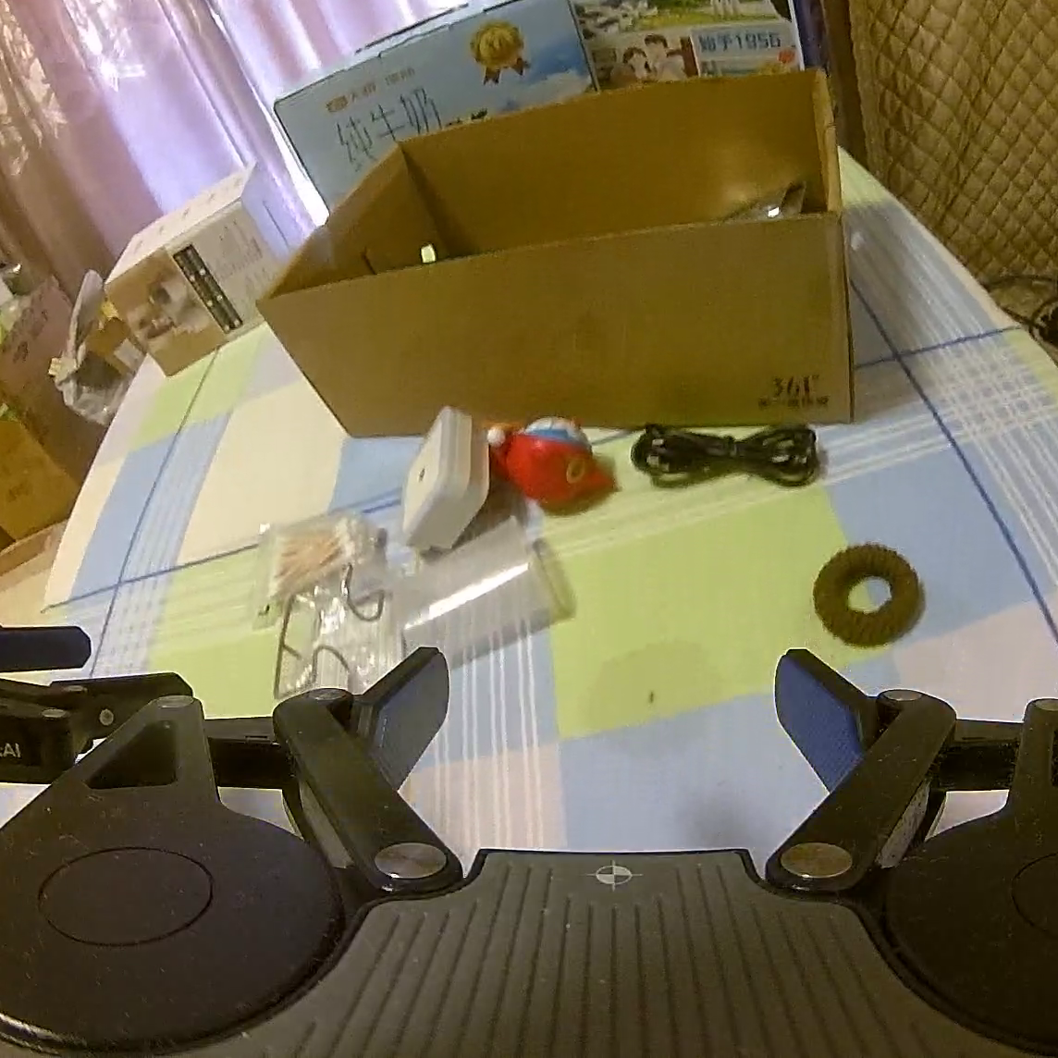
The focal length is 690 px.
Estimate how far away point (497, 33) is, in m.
0.50
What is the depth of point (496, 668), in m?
0.32
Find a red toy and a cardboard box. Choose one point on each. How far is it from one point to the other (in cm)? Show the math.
Red toy: pixel (545, 459), depth ~ 35.0 cm
Cardboard box: pixel (185, 283), depth ~ 57.1 cm
Difference across the image ~ 43.6 cm
Depth difference = 57.1 - 35.0 = 22.1 cm
Distance = sqrt(difference across the image**2 + depth difference**2) = sqrt(43.6**2 + 22.1**2) = 48.9 cm
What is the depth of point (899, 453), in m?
0.34
